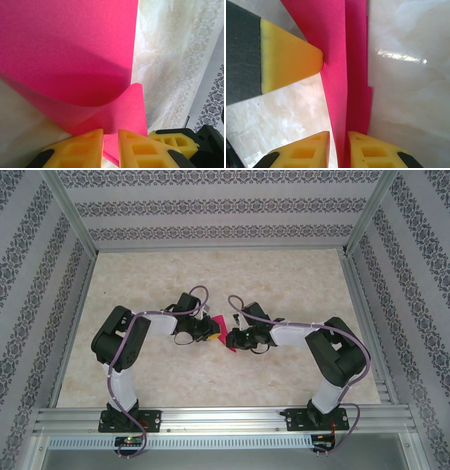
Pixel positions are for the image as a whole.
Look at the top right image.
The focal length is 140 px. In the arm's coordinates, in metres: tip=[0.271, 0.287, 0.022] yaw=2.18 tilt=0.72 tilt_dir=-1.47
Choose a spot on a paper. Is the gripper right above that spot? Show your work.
Paper: pixel (337, 70)
Spot straight below the gripper: (341, 135)
Error right in the picture ≈ -0.007 m
Error up in the picture ≈ 0.045 m
Picture right, in the arm's axes = (cos(yaw), sin(yaw)) = (cos(2.18), sin(2.18)) = (-0.572, 0.820)
Picture up, in the arm's axes = (-sin(yaw), cos(yaw)) = (-0.820, -0.572)
Move = error right × picture right + error up × picture up = -0.007 × (-0.572, 0.820) + 0.045 × (-0.820, -0.572) = (-0.033, -0.031) m
Goal = tip + move = (0.271, 0.287) + (-0.033, -0.031) = (0.238, 0.256) m
Distance to move = √((-0.033)² + (-0.031)²) = 0.045 m
Lined up (within 0.02 m)? 0.045 ≥ 0.02, so no
